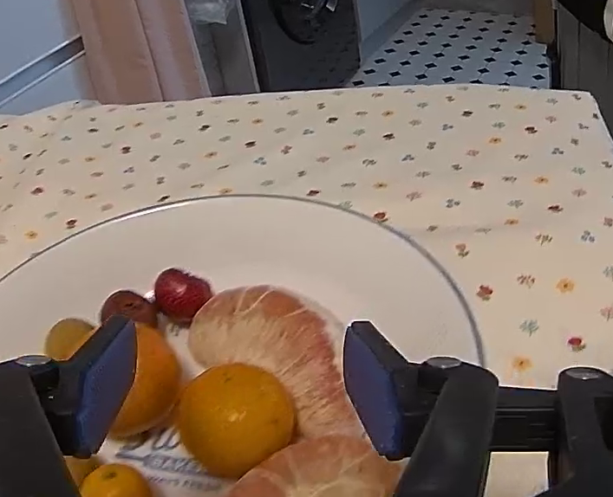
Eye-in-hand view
Point (305, 461) — depth in centimetres?
Answer:
Roughly 19.1 cm from the viewpoint.
I'd like the distance from the camera to point (50, 291). (in centimetres)
Answer:
I'd say 26.9 cm.
How far away from the viewer does point (120, 52) sit in centimetres?
Answer:
I'd estimate 121.7 cm.
Ranking point (572, 102) and point (348, 76) by distance from the camera, which comes out farther?
Answer:
That would be point (348, 76).
How far is point (148, 190) from me, looking through this camera in centimetres?
Answer:
I'd estimate 38.1 cm.
How far away from the viewer does point (537, 158) sit in centimetres?
Answer:
Estimated at 35.0 cm.
